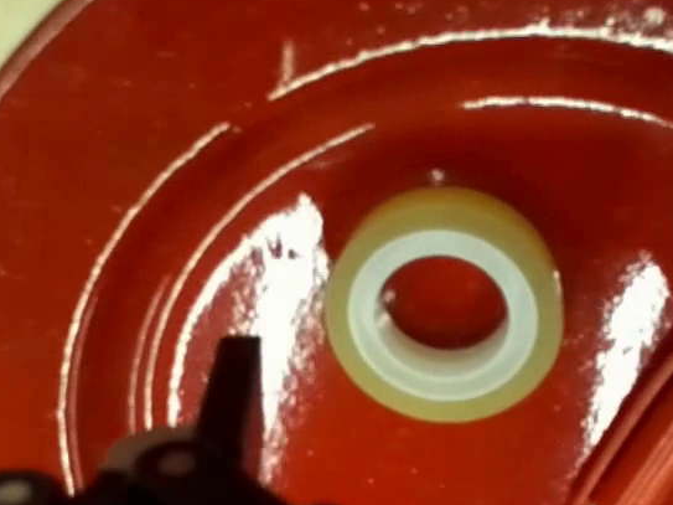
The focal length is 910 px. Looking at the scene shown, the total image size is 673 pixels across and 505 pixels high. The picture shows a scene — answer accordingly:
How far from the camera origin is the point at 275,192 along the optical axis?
0.181 metres

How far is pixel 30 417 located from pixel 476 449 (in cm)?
9.8

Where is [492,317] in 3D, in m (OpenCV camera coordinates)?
(0.032, 0.013, 0.185)

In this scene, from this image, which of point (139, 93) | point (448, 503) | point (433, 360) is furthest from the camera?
point (448, 503)

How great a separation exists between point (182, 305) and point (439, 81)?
0.073 m

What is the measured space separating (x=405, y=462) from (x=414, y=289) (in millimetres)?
44

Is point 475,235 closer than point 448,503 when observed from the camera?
Yes

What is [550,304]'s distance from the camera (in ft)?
0.563

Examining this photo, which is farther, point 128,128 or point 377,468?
point 377,468

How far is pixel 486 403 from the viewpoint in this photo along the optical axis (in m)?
0.180

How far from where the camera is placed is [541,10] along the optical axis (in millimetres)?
150

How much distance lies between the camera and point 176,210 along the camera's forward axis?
0.181m

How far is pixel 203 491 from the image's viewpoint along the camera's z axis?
0.353 feet

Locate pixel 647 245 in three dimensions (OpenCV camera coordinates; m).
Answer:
(0.060, -0.001, 0.176)

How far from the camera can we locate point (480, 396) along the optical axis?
7.06 inches

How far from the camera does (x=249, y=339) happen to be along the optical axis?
15.1 centimetres

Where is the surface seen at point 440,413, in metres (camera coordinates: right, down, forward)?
(0.021, 0.032, 0.182)

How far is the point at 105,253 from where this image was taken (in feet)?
0.596

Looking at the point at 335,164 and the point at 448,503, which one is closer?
the point at 335,164

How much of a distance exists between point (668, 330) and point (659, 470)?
2.9 cm

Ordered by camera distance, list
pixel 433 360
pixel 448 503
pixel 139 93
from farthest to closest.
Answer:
pixel 448 503
pixel 433 360
pixel 139 93

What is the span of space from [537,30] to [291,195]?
0.188 feet

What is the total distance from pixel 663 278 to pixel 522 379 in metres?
0.034
